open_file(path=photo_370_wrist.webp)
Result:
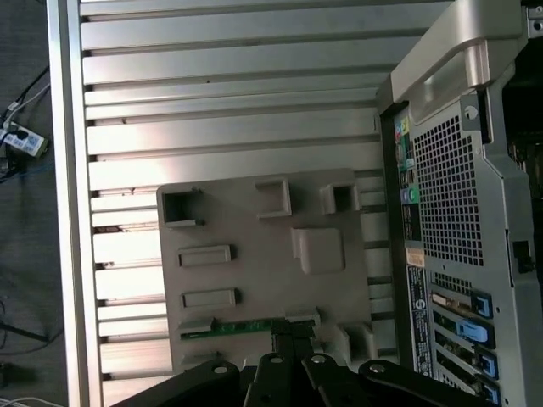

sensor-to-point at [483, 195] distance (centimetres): 22.2
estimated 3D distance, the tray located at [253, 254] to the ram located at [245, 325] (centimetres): 7.3
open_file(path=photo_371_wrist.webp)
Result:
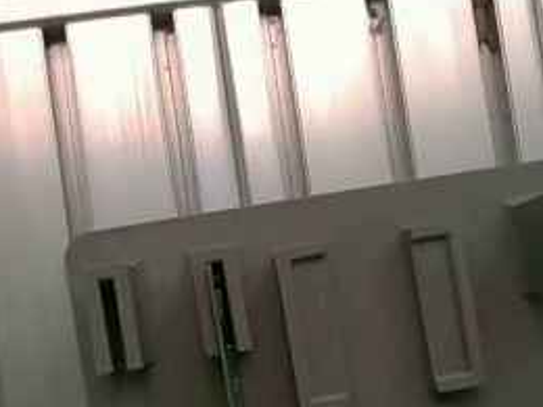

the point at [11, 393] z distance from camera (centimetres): 28.9
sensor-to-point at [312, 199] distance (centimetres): 29.7
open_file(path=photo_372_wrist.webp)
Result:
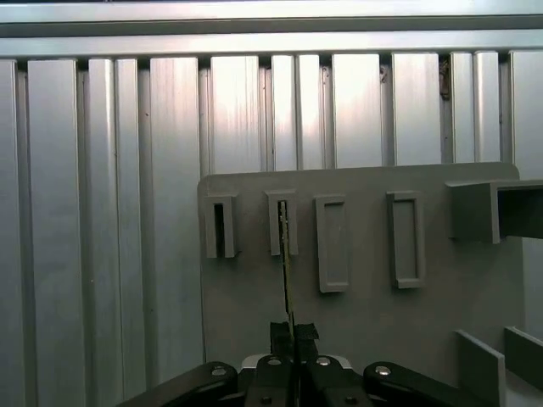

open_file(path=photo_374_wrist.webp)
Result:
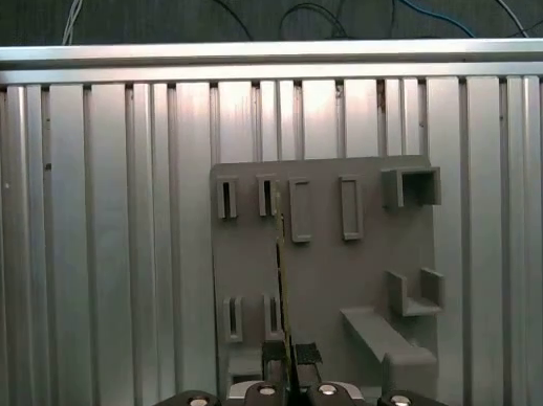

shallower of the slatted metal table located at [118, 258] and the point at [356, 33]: slatted metal table located at [118, 258]
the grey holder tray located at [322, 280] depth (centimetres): 38.8
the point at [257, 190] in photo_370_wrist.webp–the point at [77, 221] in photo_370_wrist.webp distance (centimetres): 20.2
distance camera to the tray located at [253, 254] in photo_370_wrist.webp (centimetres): 36.0
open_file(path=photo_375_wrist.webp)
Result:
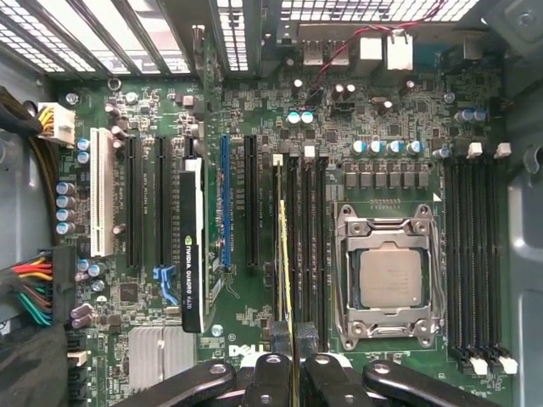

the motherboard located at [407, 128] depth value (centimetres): 24.3
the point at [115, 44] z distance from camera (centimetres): 19.2
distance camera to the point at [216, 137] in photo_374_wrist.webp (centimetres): 39.4
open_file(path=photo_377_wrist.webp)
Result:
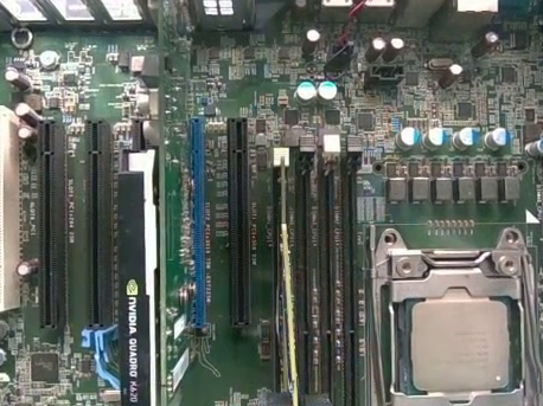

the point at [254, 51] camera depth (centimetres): 21.7
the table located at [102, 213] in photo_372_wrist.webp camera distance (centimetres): 21.8
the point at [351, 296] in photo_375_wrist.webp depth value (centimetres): 23.6
